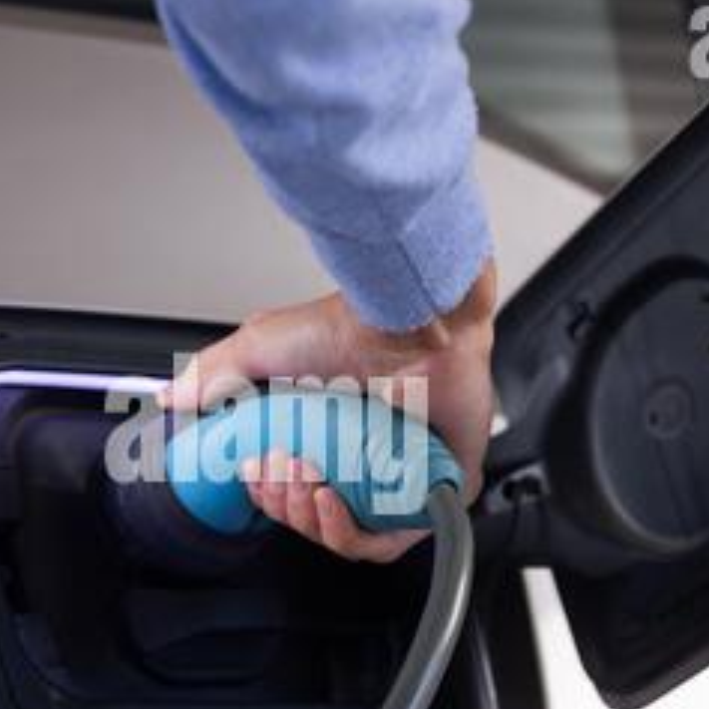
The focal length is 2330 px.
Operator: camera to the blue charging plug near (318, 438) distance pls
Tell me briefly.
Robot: Close to 122.3 cm.
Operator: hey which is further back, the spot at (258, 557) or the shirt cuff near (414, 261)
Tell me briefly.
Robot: I'd go with the spot at (258, 557).
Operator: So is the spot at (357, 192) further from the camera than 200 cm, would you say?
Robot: No
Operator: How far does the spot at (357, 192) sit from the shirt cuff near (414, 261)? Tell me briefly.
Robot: 7.1 cm or so.
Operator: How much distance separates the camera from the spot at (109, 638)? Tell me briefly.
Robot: Depth: 129.9 cm.
